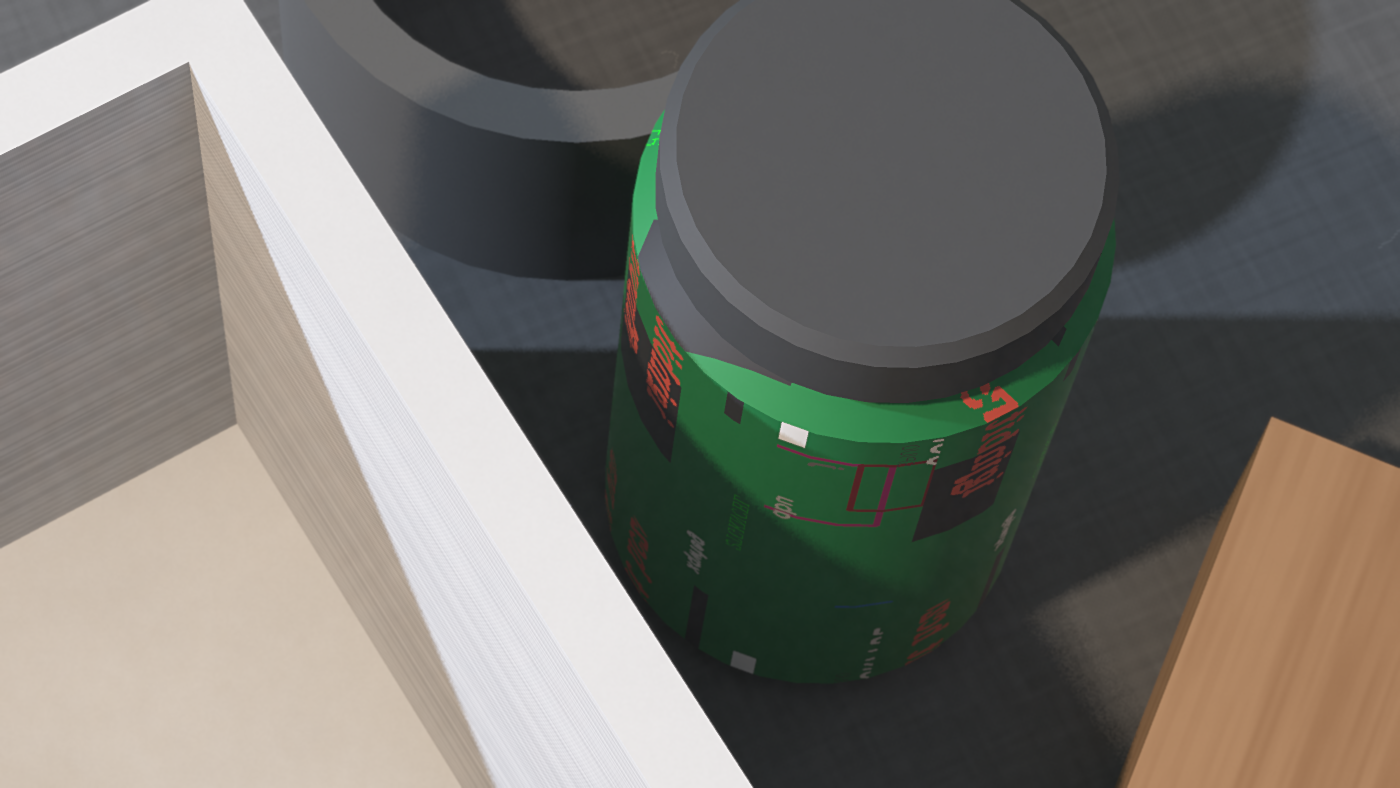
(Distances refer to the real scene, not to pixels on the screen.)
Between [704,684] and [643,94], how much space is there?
0.301 feet

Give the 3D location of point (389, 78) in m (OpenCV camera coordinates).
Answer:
(-0.047, -0.048, 0.549)

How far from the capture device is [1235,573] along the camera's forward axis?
53.6 centimetres

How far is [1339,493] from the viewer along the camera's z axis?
0.54 m

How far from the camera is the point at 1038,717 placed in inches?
22.25

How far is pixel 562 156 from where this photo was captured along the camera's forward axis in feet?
1.81

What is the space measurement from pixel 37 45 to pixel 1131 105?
0.597ft

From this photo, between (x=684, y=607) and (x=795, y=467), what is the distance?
70 millimetres

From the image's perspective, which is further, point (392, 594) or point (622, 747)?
point (392, 594)

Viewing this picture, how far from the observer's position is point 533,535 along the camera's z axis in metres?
0.44

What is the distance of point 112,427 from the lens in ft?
1.80

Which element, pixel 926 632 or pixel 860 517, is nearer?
pixel 860 517

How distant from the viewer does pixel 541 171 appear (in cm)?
55.6

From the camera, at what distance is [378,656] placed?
559 millimetres

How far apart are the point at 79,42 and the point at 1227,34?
0.743ft

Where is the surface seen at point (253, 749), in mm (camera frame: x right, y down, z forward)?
(-68, 54, 552)

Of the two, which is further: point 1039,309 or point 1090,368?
point 1090,368

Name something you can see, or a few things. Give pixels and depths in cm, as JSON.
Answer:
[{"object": "jar", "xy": [852, 323], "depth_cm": 45.7}]
